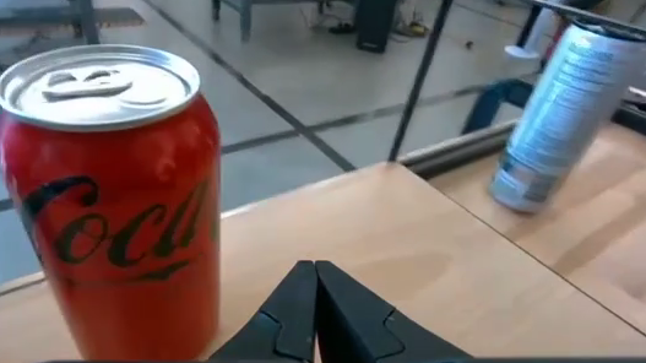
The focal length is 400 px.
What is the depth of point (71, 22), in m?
2.669
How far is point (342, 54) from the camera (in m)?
3.213
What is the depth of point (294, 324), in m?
0.069
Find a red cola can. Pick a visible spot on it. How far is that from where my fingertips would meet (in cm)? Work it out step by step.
Where the fingertips would meet: at (316, 280), depth ≈ 11.0 cm
Red cola can: at (112, 196), depth ≈ 10.4 cm
Ahead = object depth − fingertip depth = 10.4 − 11.0 = -0.6 cm
Right of the fingertips ≈ -5.4 cm
Down from the fingertips ≈ -2.3 cm
Distance = √(ahead² + right² + down²) = √((-0.6)² + (-5.4)² + (-2.3)²) = 5.9 cm
